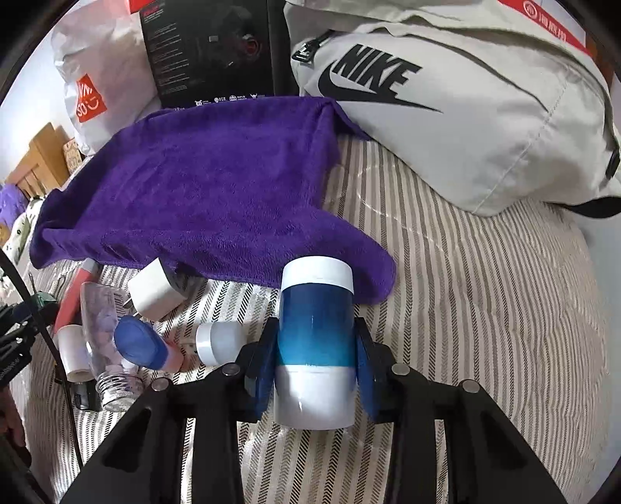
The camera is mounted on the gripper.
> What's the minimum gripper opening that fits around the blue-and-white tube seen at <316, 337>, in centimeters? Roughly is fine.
3
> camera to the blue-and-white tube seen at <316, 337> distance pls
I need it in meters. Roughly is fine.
0.09
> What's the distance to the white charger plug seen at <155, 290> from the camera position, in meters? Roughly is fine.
0.11
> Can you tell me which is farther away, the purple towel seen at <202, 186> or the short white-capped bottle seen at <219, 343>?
purple towel
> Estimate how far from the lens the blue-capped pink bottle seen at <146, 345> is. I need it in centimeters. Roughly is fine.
9
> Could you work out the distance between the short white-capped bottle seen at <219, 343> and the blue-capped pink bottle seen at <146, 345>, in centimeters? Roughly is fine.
4
